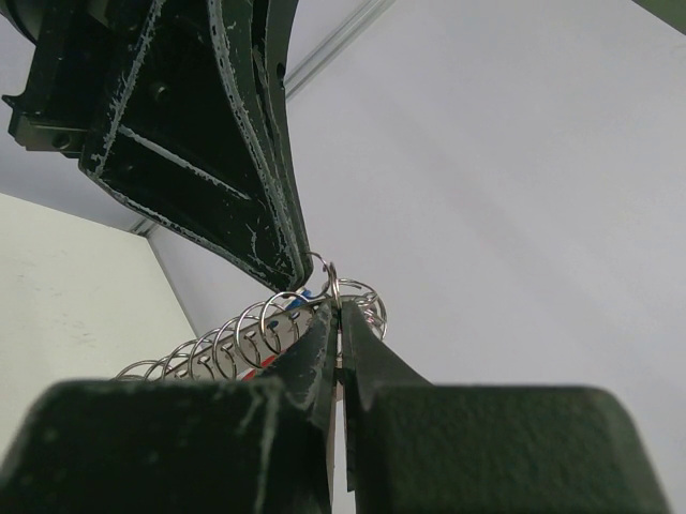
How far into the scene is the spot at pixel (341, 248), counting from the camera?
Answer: Maybe 29.1 inches.
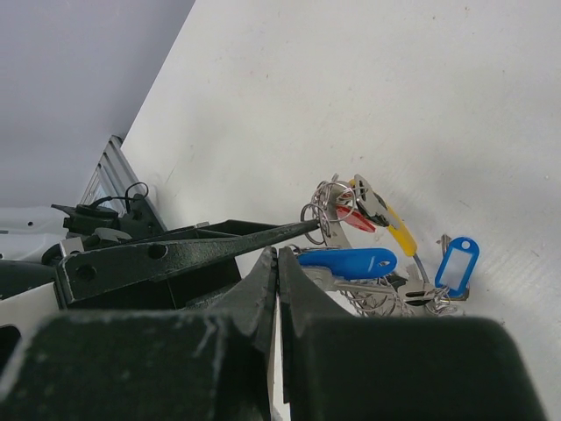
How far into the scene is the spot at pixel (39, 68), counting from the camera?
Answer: Maybe 23.3 inches.
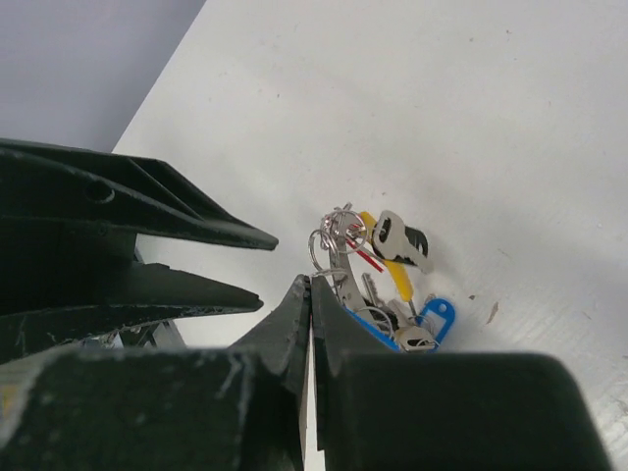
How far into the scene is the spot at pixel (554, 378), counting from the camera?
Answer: Maybe 1.3 inches.
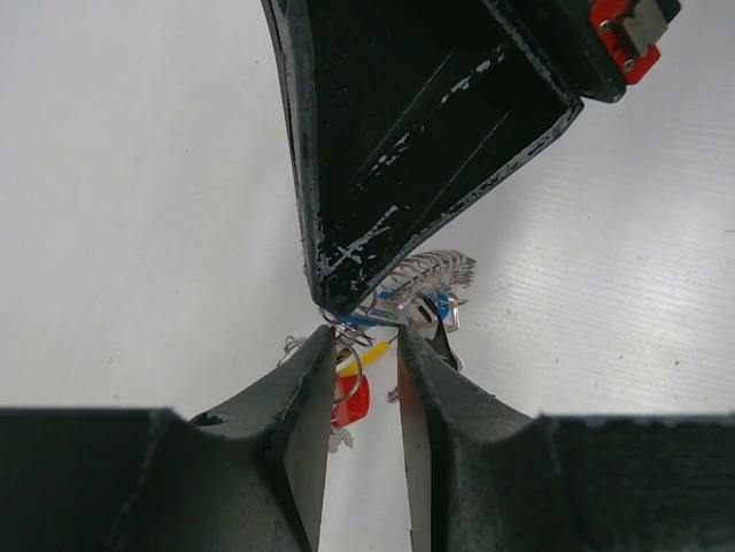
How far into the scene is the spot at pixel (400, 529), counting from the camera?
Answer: Maybe 10.9 inches.
